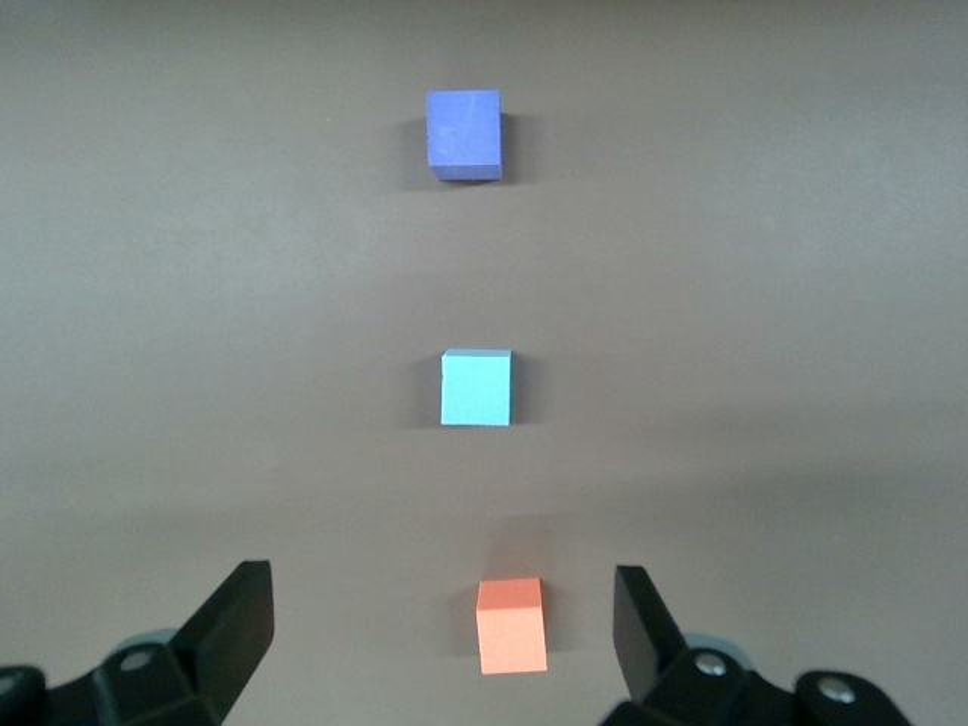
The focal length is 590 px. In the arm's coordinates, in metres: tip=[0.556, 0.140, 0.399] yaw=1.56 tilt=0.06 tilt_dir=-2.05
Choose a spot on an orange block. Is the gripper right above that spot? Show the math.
Orange block: pixel (508, 604)
Spot straight below the gripper: (492, 401)
Gap right in the image ≈ 0.011 m
Gap up in the image ≈ -0.196 m
Image right, in the arm's axes = (cos(yaw), sin(yaw)) = (cos(1.56), sin(1.56)) = (0.011, 1.000)
Image up, in the arm's axes = (-sin(yaw), cos(yaw)) = (-1.000, 0.011)
Move = gap right · image right + gap up · image up = 0.011 · (0.011, 1.000) + (-0.196) · (-1.000, 0.011) = (0.196, 0.009) m
Goal = tip + move = (0.556, 0.140) + (0.196, 0.009) = (0.752, 0.149) m
Length of the move = √(0.196² + 0.009²) = 0.196 m
Lined up (within 0.02 m)? 0.196 ≥ 0.02, so no
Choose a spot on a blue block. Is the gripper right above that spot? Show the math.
Blue block: pixel (462, 117)
Spot straight below the gripper: (492, 401)
Gap right in the image ≈ -0.023 m
Gap up in the image ≈ 0.235 m
Image right, in the arm's axes = (cos(yaw), sin(yaw)) = (cos(1.56), sin(1.56)) = (0.011, 1.000)
Image up, in the arm's axes = (-sin(yaw), cos(yaw)) = (-1.000, 0.011)
Move = gap right · image right + gap up · image up = -0.023 · (0.011, 1.000) + 0.235 · (-1.000, 0.011) = (-0.235, -0.020) m
Goal = tip + move = (0.556, 0.140) + (-0.235, -0.020) = (0.321, 0.120) m
Length of the move = √((-0.235)² + (-0.020)²) = 0.236 m
Lined up (within 0.02 m)? 0.236 ≥ 0.02, so no
